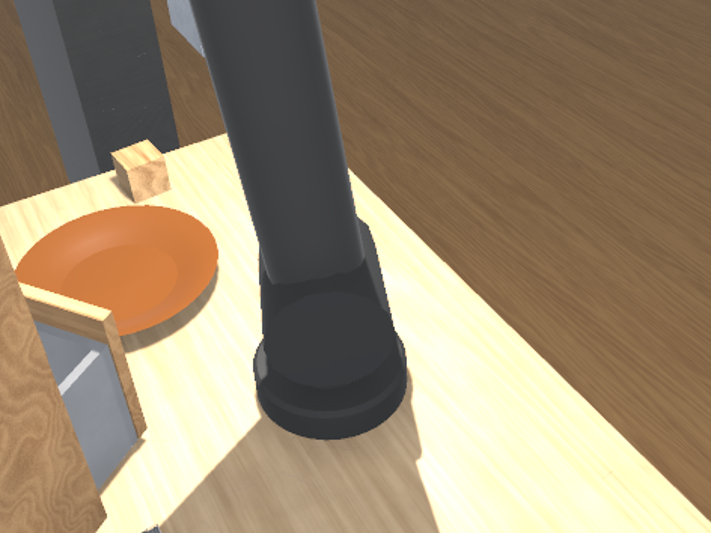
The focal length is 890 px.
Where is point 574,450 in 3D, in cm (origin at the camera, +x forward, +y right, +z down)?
(72.1, 17.3, 14.6)

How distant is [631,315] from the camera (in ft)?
7.043

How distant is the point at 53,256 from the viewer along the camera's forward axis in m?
0.926

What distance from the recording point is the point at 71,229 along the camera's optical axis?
0.950m

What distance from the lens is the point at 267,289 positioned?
27.14 inches

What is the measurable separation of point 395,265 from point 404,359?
0.166 metres

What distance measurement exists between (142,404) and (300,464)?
159mm

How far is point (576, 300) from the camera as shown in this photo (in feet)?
7.204

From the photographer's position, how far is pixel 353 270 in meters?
0.674

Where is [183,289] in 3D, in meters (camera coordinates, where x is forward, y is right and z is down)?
(0.881, -0.172, 0.023)

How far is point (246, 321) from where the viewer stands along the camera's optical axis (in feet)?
2.805

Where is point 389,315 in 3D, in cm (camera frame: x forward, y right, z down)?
(67.2, 2.5, 3.7)

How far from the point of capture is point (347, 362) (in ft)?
2.281

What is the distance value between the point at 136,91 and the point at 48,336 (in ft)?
4.312

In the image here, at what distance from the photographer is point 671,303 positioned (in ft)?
7.125

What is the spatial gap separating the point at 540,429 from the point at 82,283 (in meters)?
0.476
